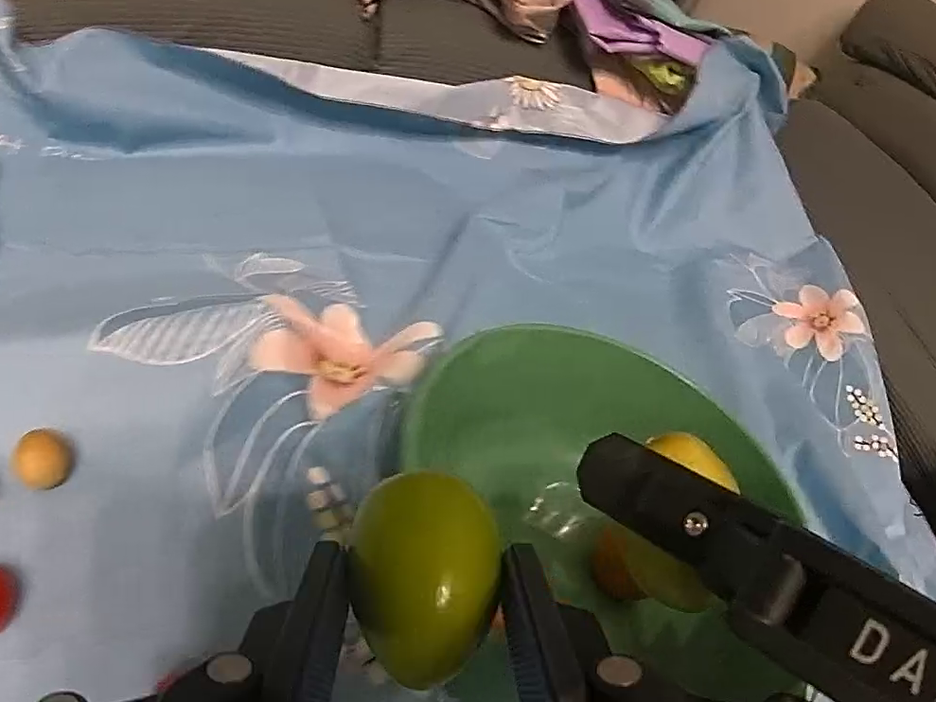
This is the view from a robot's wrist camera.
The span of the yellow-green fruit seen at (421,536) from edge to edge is 0.029 m.
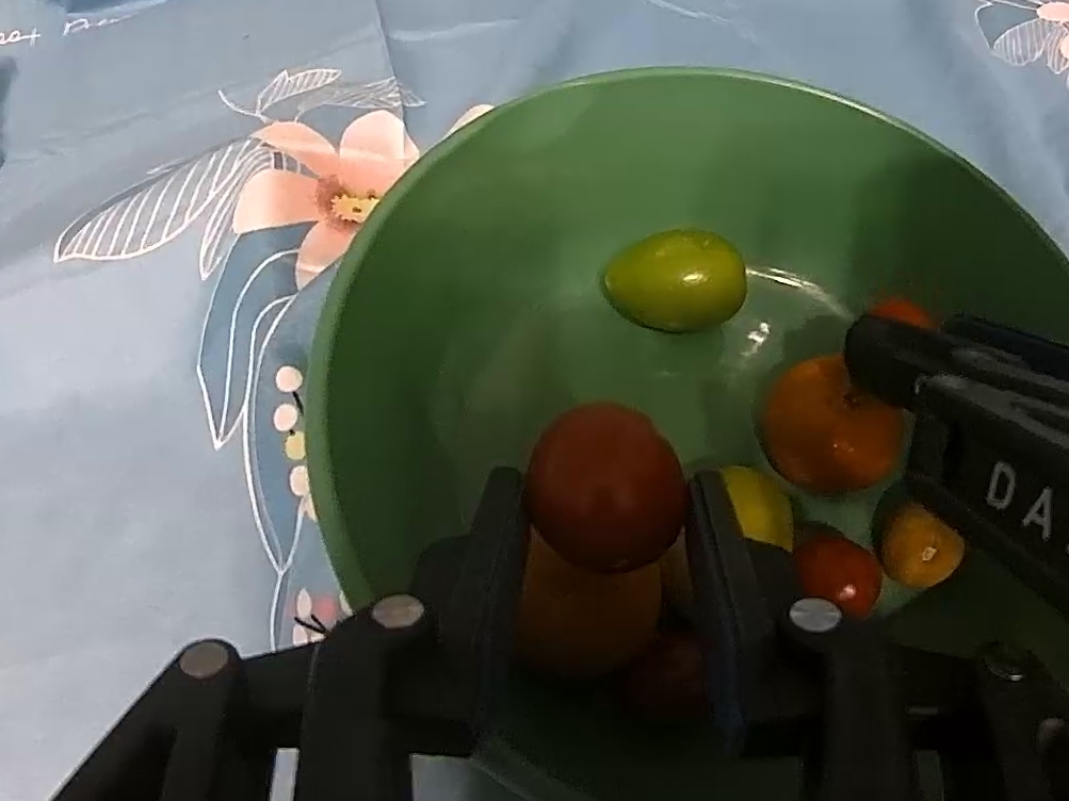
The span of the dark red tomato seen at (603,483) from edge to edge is 0.030 m.
